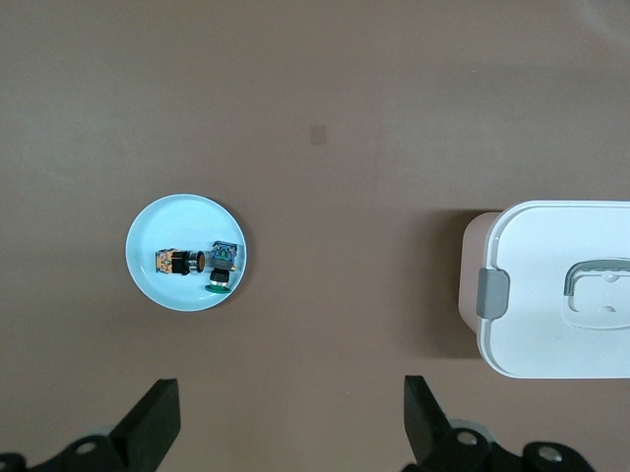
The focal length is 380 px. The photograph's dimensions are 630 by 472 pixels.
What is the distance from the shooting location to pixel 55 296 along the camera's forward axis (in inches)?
23.85

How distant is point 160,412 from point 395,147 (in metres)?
0.546

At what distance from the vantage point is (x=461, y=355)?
2.150 ft

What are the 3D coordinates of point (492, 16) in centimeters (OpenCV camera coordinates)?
(27.1, -34.8, 58.6)

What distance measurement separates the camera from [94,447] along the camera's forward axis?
10.3 centimetres

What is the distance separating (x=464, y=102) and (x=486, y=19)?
0.426ft

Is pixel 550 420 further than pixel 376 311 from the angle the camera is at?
Yes

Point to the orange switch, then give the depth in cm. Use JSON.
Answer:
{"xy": [174, 263], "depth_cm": 57.6}

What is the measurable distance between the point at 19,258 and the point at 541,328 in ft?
2.530

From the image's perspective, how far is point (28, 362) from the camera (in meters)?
0.617

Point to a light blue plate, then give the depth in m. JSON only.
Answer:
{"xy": [157, 221], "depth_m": 0.597}

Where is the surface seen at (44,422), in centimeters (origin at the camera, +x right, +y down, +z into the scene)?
(-45.6, 30.4, 63.1)

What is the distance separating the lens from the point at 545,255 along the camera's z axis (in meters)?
0.477

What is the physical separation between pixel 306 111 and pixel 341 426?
0.531m

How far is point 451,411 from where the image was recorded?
0.668 metres

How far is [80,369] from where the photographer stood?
0.623m

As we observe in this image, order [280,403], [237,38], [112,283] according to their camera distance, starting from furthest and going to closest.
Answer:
[280,403] > [112,283] > [237,38]

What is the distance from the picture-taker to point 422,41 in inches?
23.07

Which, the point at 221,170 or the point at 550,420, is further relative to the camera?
the point at 550,420

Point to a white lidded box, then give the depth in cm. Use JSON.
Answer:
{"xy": [551, 246], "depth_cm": 47.6}
